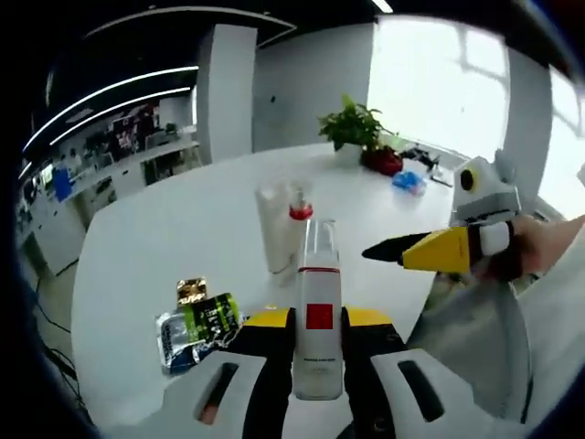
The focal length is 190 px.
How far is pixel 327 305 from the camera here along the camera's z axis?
0.352 feet

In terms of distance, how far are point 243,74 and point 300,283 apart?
9.842 ft

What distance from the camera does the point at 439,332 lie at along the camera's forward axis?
0.732 ft

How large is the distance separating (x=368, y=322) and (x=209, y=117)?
278.0cm

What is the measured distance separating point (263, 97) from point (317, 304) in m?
3.63

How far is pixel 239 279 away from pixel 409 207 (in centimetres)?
60.0

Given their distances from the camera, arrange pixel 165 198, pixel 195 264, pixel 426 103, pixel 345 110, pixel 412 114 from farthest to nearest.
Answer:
pixel 412 114, pixel 426 103, pixel 345 110, pixel 165 198, pixel 195 264

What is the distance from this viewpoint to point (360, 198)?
65.8 cm

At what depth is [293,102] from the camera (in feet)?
8.38

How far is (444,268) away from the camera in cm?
10.0

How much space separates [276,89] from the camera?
2.59m

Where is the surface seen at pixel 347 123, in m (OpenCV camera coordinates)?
(0.191, -0.532, 0.896)

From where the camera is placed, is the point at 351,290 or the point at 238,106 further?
the point at 238,106

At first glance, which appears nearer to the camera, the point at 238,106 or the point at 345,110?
the point at 345,110

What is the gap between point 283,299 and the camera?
0.31m

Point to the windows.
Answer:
[439,73]

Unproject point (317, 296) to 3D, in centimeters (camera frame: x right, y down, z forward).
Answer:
(0.4, 4.3, 11.0)

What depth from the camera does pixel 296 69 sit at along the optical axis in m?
2.24
